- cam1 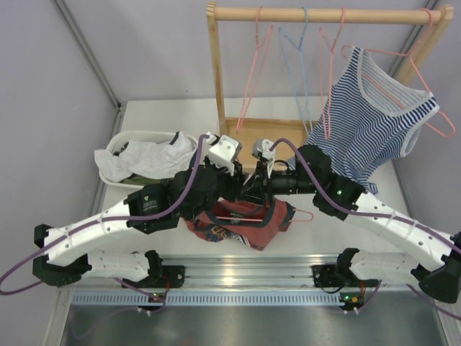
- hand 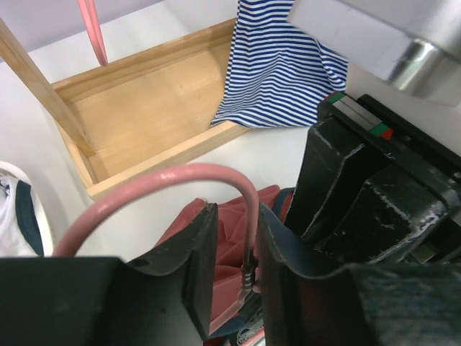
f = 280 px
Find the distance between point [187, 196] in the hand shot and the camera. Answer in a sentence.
Measured from the camera, point [187, 196] in the hand shot is 49.8 cm away.

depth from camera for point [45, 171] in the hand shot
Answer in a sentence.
Relative to the camera, point [45, 171] in the hand shot sits at a depth of 49.4 cm.

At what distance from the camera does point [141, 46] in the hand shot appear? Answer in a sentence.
In camera coordinates, point [141, 46] in the hand shot has a depth of 62.3 cm.

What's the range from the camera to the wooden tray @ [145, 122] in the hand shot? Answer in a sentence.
The wooden tray @ [145, 122] in the hand shot is at a depth of 54.3 cm.

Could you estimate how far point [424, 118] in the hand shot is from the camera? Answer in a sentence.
The distance from the camera to point [424, 118] in the hand shot comes out to 9.1 cm.

